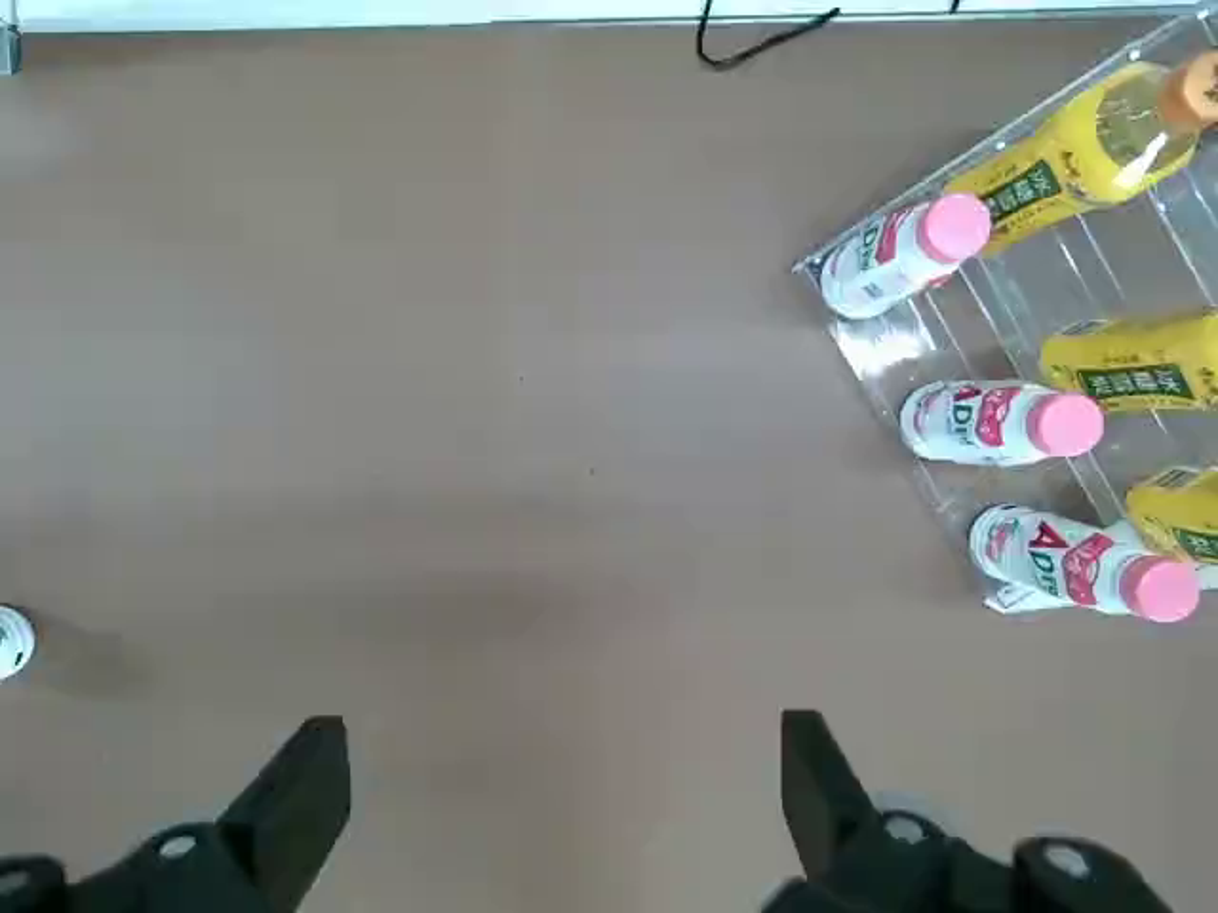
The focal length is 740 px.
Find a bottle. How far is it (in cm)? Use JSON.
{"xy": [979, 423], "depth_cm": 50.4}
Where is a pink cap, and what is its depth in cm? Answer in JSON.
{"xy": [954, 229], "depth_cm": 43.8}
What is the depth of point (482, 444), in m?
0.648
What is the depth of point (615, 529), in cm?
65.3
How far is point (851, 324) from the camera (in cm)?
64.0
